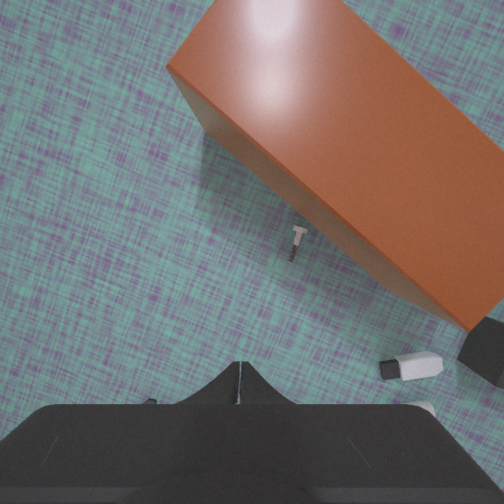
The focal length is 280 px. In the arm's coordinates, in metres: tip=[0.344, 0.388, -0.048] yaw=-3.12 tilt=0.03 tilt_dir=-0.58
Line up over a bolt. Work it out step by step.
Bolt: at (296, 241)
Going straight down, the gripper lands at: (245, 331)
Error right in the picture ≈ 0.035 m
Error up in the picture ≈ 0.066 m
Picture right, in the arm's axes = (cos(yaw), sin(yaw)) = (cos(-3.12), sin(-3.12)) = (-1.000, -0.022)
Picture up, in the arm's axes = (-sin(yaw), cos(yaw)) = (0.022, -1.000)
Move = error right × picture right + error up × picture up = 0.035 × (-1.000, -0.022) + 0.066 × (0.022, -1.000) = (-0.034, -0.067) m
New position = tip + move = (0.344, 0.388) + (-0.034, -0.067) = (0.310, 0.321) m
Distance to move = √((-0.034)² + (-0.067)²) = 0.075 m
Lined up before moving (within 0.02 m)? 0.075 ≥ 0.02, so no
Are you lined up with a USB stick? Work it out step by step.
USB stick: at (411, 366)
Going straight down, the gripper lands at: (245, 331)
Error right in the picture ≈ 0.115 m
Error up in the picture ≈ -0.019 m
Picture right, in the arm's axes = (cos(yaw), sin(yaw)) = (cos(-3.12), sin(-3.12)) = (-1.000, -0.022)
Picture up, in the arm's axes = (-sin(yaw), cos(yaw)) = (0.022, -1.000)
Move = error right × picture right + error up × picture up = 0.115 × (-1.000, -0.022) + (-0.019) × (0.022, -1.000) = (-0.115, 0.016) m
New position = tip + move = (0.344, 0.388) + (-0.115, 0.016) = (0.229, 0.404) m
Distance to move = √((-0.115)² + 0.016²) = 0.116 m
Lined up (within 0.02 m)? 0.116 ≥ 0.02, so no
